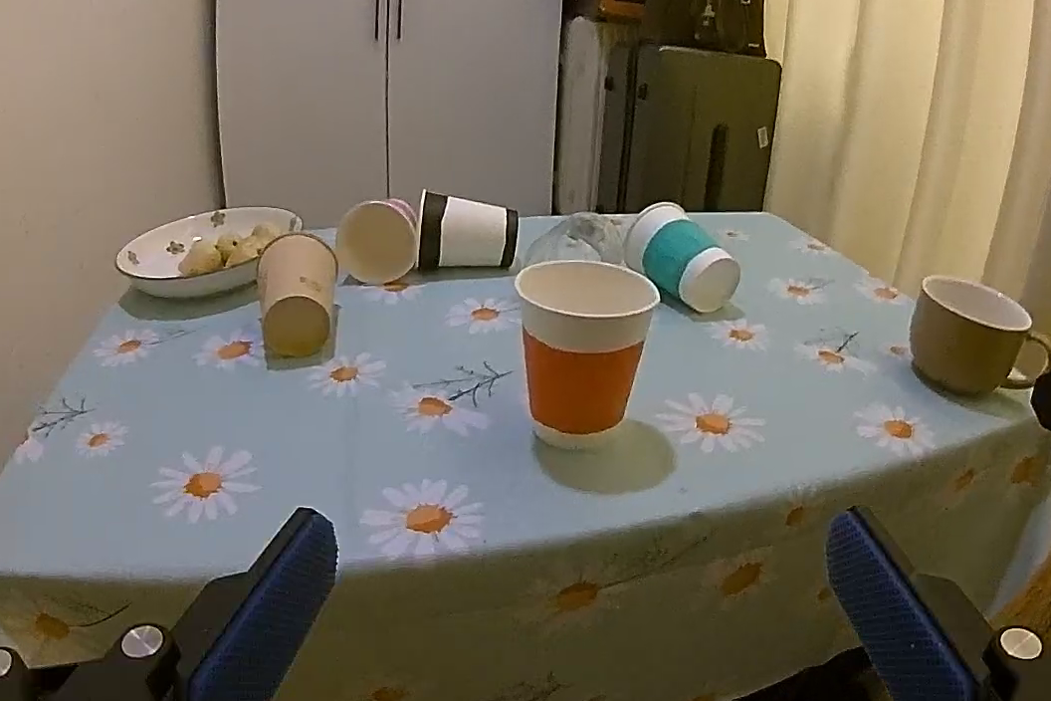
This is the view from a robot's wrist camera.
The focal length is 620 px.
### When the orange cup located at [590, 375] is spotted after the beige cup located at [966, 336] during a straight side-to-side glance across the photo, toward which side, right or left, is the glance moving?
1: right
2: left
2

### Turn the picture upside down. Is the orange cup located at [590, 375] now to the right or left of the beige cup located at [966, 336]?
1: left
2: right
2

